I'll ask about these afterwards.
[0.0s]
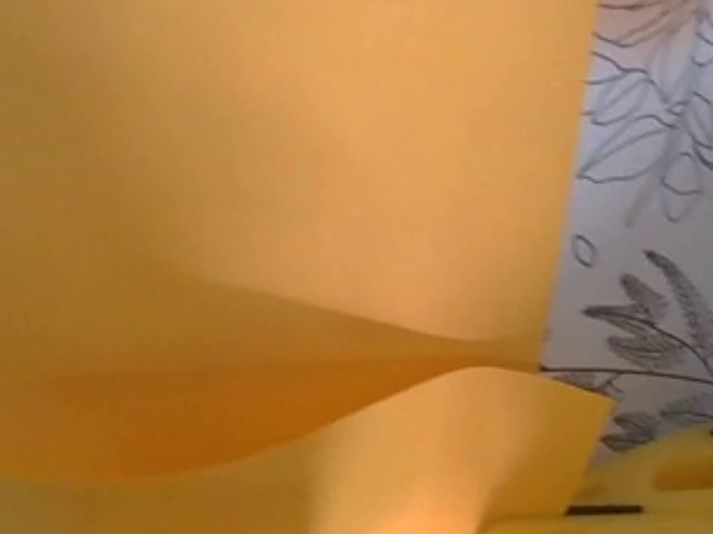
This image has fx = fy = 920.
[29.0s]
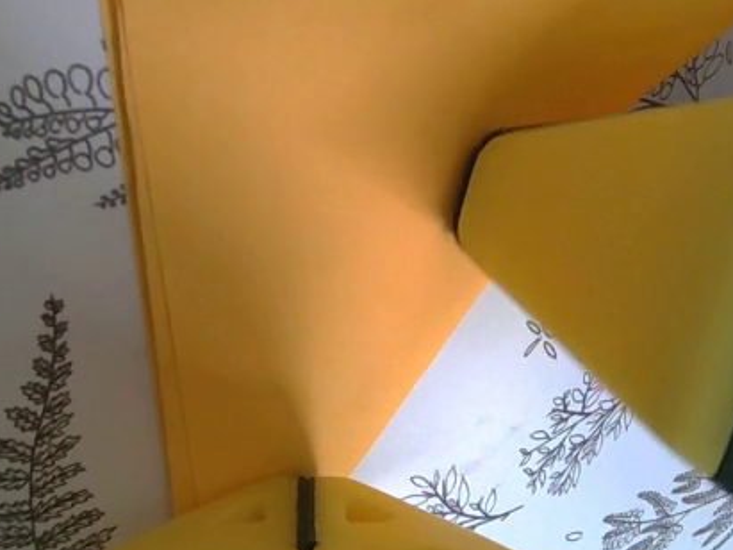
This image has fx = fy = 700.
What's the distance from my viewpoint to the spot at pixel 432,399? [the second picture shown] Approx. 0.104 m
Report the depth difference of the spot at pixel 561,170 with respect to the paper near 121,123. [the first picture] Approx. 0.033 m
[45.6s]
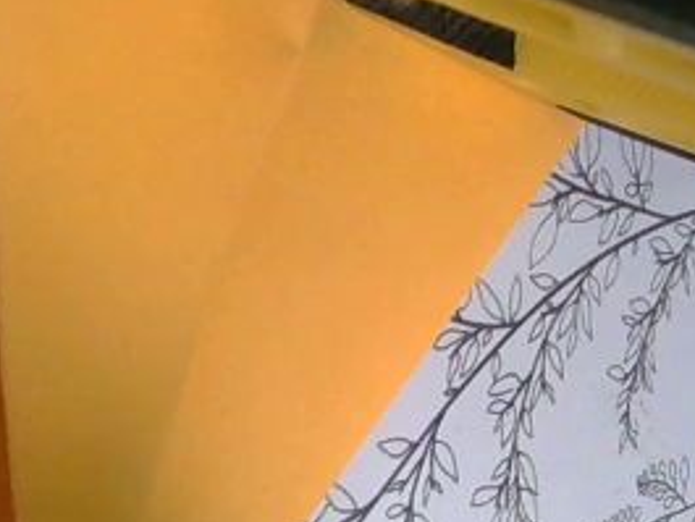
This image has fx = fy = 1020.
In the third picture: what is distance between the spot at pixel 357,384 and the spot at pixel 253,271 Approx. 0.022 m
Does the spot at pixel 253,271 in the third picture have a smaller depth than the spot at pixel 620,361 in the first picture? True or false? True
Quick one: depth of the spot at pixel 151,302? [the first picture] Approx. 0.093 m
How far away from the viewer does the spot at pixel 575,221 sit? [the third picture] Approx. 0.145 m
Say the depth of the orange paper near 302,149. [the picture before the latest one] Approx. 0.076 m
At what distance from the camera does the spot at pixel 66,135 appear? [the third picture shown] Approx. 0.079 m
